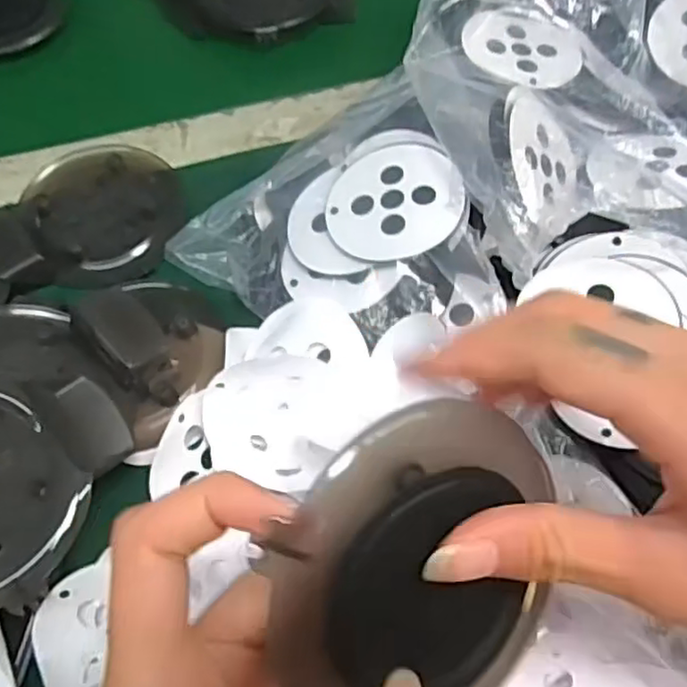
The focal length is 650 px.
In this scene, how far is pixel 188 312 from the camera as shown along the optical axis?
326 mm

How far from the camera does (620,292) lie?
0.262 m

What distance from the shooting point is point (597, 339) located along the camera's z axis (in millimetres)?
154

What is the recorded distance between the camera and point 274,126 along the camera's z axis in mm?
390

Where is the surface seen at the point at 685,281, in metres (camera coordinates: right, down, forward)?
(0.139, -0.025, 0.263)

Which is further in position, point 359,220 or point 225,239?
point 225,239

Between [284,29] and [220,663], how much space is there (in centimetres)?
38.6

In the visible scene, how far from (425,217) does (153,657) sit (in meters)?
0.203

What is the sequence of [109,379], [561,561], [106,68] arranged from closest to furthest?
[561,561] < [109,379] < [106,68]

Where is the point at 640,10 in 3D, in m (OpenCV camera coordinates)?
(0.138, -0.155, 0.305)

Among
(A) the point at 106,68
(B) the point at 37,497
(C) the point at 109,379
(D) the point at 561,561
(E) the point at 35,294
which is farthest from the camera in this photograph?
(A) the point at 106,68

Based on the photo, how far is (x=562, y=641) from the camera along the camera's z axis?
0.221 metres

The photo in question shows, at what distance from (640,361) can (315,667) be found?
102 mm

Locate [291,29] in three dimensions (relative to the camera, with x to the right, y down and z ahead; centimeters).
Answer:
(-3.3, -20.1, 42.7)

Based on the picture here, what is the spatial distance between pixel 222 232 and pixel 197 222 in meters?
0.014

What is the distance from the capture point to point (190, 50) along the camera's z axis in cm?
77.3

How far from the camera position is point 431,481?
0.160 meters

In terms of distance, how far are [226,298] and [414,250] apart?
107mm

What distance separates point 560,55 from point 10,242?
293 mm

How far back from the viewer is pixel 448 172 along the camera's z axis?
0.947ft

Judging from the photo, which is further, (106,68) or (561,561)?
(106,68)

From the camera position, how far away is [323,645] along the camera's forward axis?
150 mm

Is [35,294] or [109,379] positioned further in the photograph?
[35,294]
